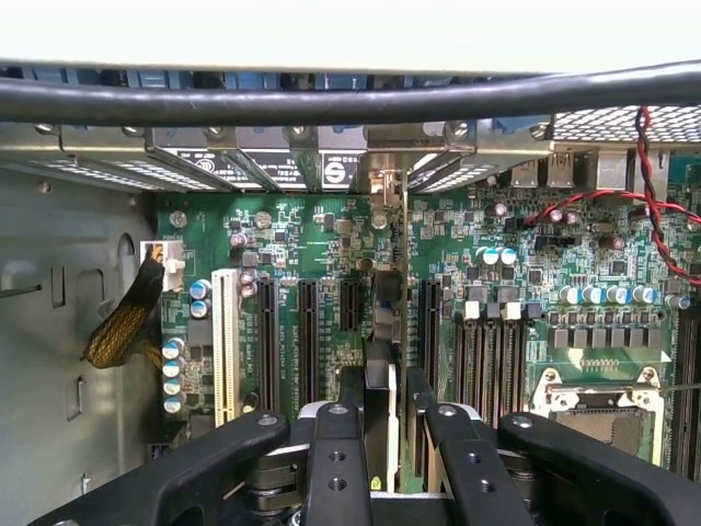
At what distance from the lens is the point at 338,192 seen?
0.216 m

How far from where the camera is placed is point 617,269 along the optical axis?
22.6cm

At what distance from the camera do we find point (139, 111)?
71 mm

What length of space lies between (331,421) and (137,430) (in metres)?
0.148

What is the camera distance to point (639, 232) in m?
0.227

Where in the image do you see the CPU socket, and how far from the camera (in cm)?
[598,395], 23.0 cm

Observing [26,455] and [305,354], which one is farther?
[305,354]

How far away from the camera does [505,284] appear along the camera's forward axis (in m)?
0.225

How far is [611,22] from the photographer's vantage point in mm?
66

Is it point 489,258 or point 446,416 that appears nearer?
point 446,416

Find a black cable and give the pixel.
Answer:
(329, 98)

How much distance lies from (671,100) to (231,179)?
142 mm

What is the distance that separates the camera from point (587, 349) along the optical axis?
9.03 inches

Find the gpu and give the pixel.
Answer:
[381, 328]

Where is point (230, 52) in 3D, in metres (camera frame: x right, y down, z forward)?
(-0.017, -0.032, 0.063)

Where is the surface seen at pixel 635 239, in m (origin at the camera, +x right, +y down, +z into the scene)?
(0.152, -0.015, 0.227)

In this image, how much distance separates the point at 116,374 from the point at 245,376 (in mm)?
59

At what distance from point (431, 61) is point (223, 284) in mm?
162

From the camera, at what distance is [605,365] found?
9.07 inches

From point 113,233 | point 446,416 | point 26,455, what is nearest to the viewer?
point 446,416
